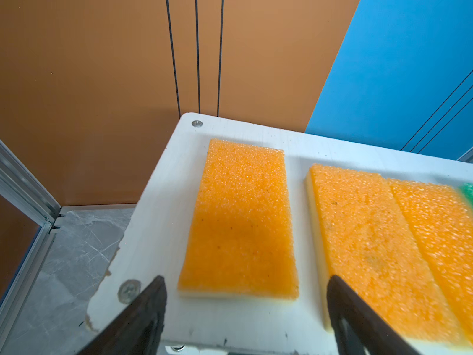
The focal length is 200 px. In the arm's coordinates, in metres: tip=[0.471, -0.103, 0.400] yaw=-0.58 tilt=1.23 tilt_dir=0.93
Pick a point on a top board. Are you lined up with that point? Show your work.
Top board: at (249, 326)
Spot straight below the gripper: (239, 301)
Error right in the image: about 0.008 m
Error up in the image: about -0.009 m
Image right, in the arm's axes = (cos(yaw), sin(yaw)) = (cos(-0.58), sin(-0.58)) = (0.836, -0.548)
Image up, in the arm's axes = (-sin(yaw), cos(yaw)) = (0.548, 0.836)
Move = error right * image right + error up * image up = 0.008 * (0.836, -0.548) + (-0.009) * (0.548, 0.836) = (0.002, -0.012) m
New position = tip + move = (0.471, -0.103) + (0.002, -0.012) = (0.473, -0.115) m
Distance to move = sqrt(0.002^2 + (-0.012)^2) = 0.012 m
Lined up (within 0.02 m)? 0.012 < 0.02, so yes
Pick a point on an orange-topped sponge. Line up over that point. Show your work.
Orange-topped sponge: at (240, 253)
Spot straight below the gripper: (239, 301)
Error right in the image: about -0.001 m
Error up in the image: about 0.022 m
Image right, in the arm's axes = (cos(yaw), sin(yaw)) = (cos(-0.58), sin(-0.58)) = (0.836, -0.548)
Image up, in the arm's axes = (-sin(yaw), cos(yaw)) = (0.548, 0.836)
Move = error right * image right + error up * image up = -0.001 * (0.836, -0.548) + 0.022 * (0.548, 0.836) = (0.011, 0.019) m
New position = tip + move = (0.471, -0.103) + (0.011, 0.019) = (0.482, -0.084) m
Distance to move = sqrt(0.011^2 + 0.019^2) = 0.022 m
Lined up before the move (within 0.02 m)? 0.022 >= 0.02, so no
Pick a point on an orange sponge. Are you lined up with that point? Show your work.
Orange sponge: at (453, 239)
Spot straight below the gripper: (239, 301)
Error right in the image: about 0.159 m
Error up in the image: about 0.040 m
Image right, in the arm's axes = (cos(yaw), sin(yaw)) = (cos(-0.58), sin(-0.58)) = (0.836, -0.548)
Image up, in the arm's axes = (-sin(yaw), cos(yaw)) = (0.548, 0.836)
Move = error right * image right + error up * image up = 0.159 * (0.836, -0.548) + 0.040 * (0.548, 0.836) = (0.155, -0.054) m
New position = tip + move = (0.471, -0.103) + (0.155, -0.054) = (0.626, -0.157) m
Distance to move = sqrt(0.155^2 + (-0.054)^2) = 0.164 m
Lined up (within 0.02 m)? 0.164 >= 0.02, so no
